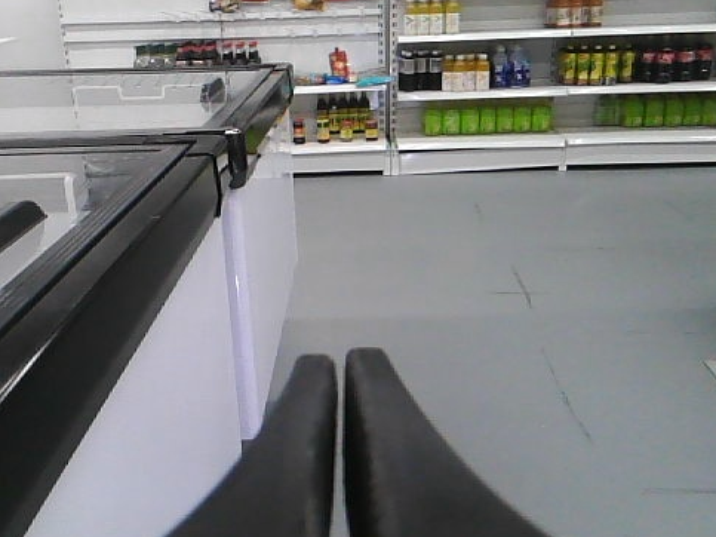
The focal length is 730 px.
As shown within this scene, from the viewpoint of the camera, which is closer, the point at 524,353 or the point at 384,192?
the point at 524,353

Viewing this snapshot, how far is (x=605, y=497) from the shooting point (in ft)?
5.141

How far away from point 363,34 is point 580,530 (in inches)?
124.19

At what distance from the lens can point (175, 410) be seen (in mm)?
744

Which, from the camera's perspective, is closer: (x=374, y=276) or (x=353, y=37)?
(x=374, y=276)

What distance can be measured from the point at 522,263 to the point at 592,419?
3.251 ft

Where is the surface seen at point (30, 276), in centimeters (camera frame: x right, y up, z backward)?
(-23.5, -0.6, -52.4)

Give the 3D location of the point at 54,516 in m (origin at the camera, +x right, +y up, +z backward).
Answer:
(-0.189, -0.154, -0.464)

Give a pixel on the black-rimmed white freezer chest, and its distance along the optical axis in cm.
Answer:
(163,429), 70.7 cm

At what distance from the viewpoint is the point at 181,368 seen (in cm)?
77.0

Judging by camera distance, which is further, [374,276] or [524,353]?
[374,276]

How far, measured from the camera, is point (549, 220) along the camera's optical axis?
3189 mm

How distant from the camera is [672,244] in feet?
9.515

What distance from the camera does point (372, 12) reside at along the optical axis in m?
3.987

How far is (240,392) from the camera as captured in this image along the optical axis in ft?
3.758

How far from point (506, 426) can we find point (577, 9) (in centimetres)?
278.0

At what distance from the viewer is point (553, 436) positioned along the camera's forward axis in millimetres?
1755

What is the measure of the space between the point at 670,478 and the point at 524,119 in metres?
2.730
